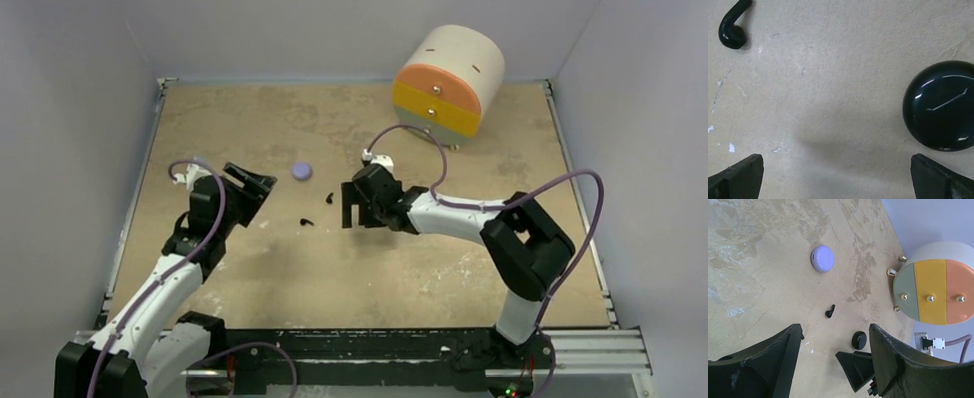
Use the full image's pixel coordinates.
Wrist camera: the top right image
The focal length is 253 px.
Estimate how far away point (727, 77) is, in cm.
17.4
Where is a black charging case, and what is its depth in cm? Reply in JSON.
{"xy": [952, 104], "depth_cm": 12.8}
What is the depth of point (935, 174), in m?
0.113
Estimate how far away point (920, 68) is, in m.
0.146
